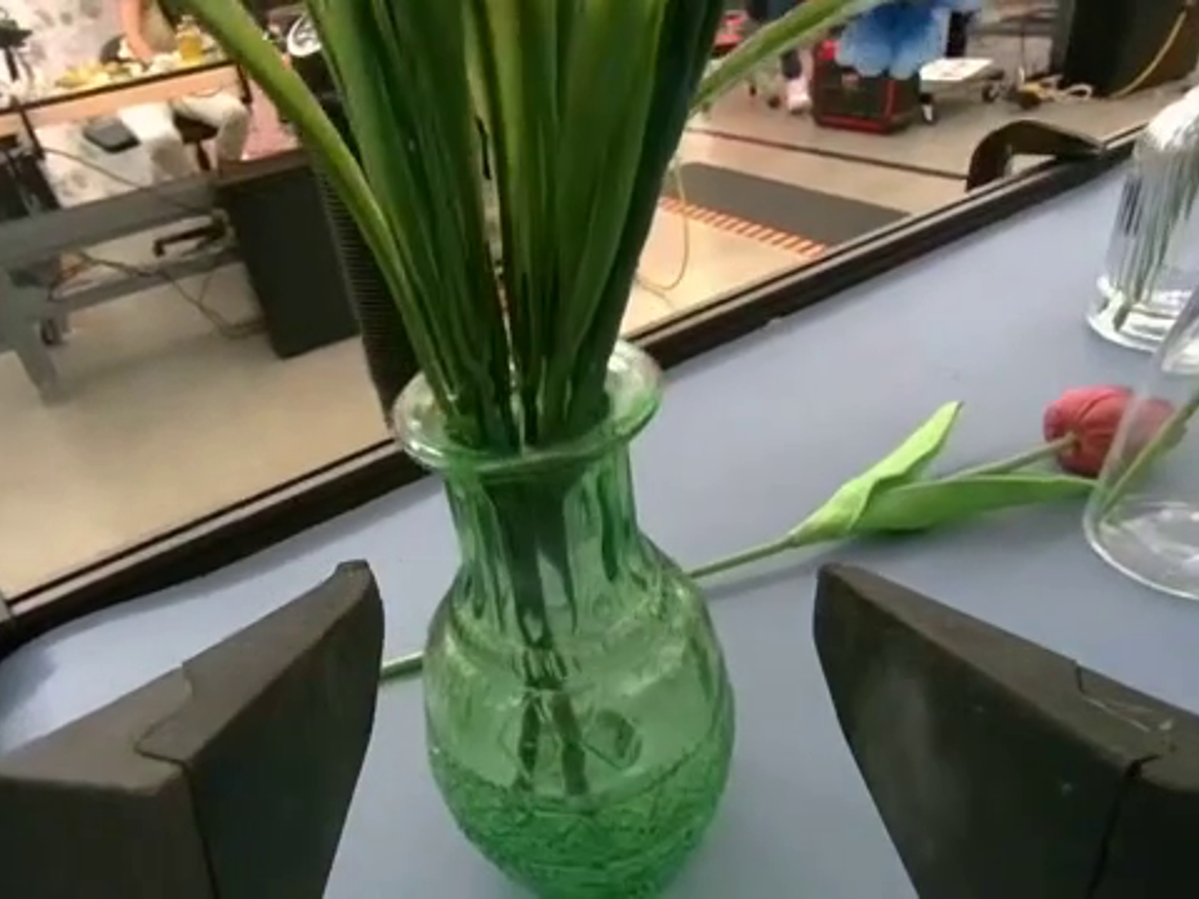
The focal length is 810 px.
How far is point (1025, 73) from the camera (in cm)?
365.0
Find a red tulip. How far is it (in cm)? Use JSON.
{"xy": [1085, 413], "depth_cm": 30.0}
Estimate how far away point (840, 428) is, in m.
0.36
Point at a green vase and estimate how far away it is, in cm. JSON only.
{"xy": [575, 673], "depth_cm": 15.9}
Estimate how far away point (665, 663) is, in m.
0.17
